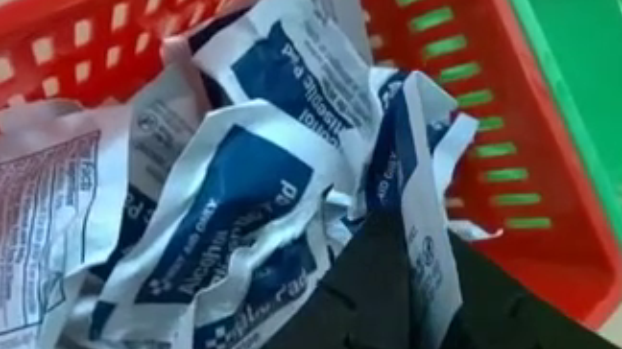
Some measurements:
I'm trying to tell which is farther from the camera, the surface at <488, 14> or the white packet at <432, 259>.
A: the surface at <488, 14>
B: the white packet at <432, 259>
A
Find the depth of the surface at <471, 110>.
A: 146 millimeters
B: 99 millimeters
A
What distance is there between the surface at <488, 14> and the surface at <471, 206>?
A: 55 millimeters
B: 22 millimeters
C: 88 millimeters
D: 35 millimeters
A
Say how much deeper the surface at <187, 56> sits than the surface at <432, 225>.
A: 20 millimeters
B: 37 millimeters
B
